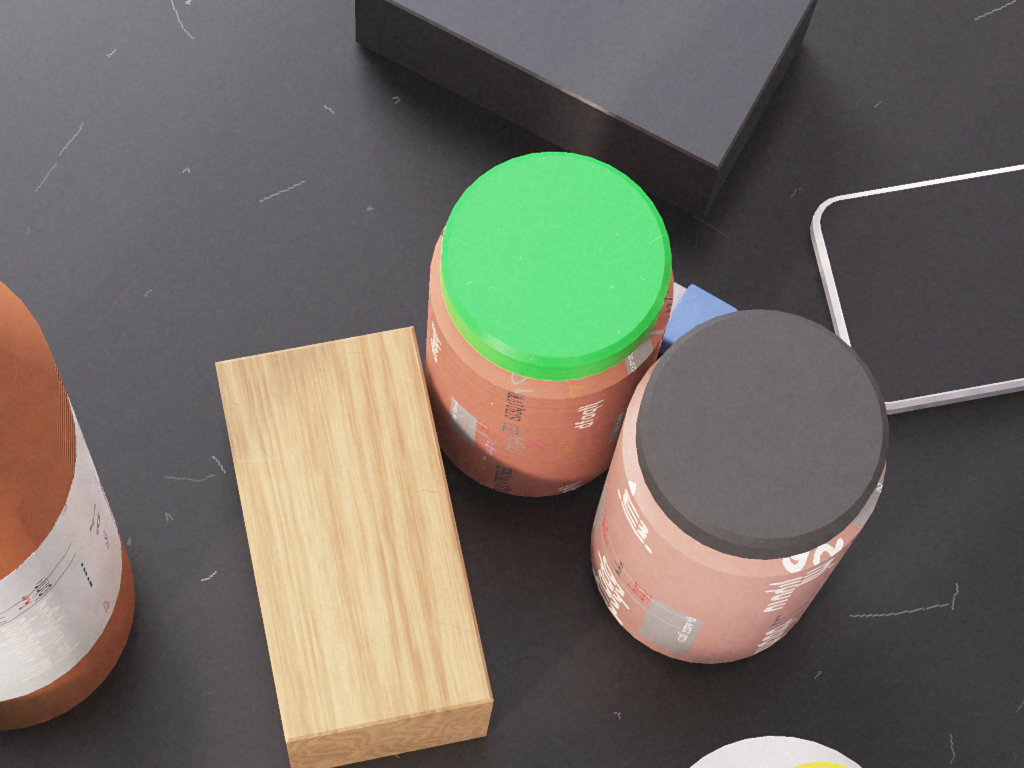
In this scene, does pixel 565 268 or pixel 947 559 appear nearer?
pixel 565 268

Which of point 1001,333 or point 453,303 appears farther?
point 1001,333

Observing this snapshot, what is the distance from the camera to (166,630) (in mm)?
736

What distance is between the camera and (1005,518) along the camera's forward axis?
2.492 feet

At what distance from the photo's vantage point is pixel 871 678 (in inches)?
29.21

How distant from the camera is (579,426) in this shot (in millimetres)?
687

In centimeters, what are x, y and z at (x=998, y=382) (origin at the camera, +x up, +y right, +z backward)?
(0.0, 14.8, -76.4)

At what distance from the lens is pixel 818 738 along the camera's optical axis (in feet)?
2.413

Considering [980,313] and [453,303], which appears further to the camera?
[980,313]

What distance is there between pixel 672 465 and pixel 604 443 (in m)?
0.094

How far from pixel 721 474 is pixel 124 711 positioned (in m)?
0.207

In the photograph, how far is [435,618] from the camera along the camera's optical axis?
2.253 feet

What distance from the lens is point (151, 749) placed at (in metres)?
0.725

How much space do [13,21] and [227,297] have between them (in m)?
0.116

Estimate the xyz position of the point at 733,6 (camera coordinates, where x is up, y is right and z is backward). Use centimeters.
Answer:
(11.5, 6.7, -76.4)

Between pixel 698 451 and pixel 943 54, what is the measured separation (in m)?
0.238

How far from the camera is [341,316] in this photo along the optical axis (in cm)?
76.9
